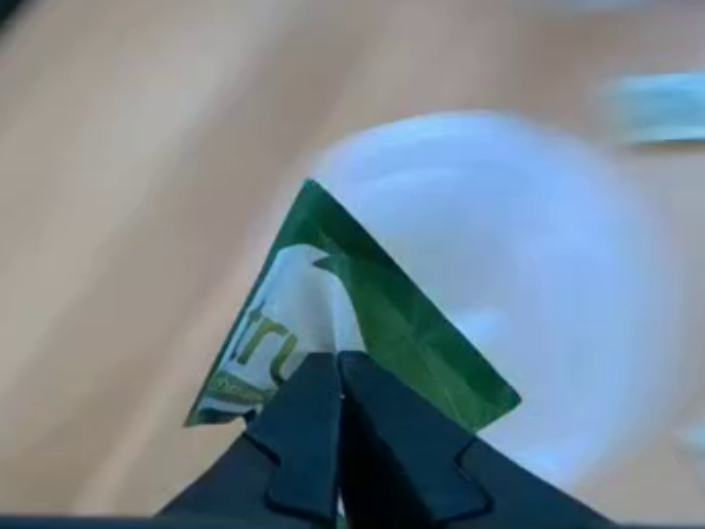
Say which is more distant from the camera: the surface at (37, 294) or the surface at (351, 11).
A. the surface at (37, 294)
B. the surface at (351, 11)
B
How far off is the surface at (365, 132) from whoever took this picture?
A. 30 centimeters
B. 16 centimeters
A
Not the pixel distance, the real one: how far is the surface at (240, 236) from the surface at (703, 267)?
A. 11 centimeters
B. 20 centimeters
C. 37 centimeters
B
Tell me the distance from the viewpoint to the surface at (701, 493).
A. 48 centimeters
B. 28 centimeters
B
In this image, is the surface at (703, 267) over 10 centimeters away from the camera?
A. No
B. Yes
B
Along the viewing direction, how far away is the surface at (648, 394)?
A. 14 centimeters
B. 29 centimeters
B
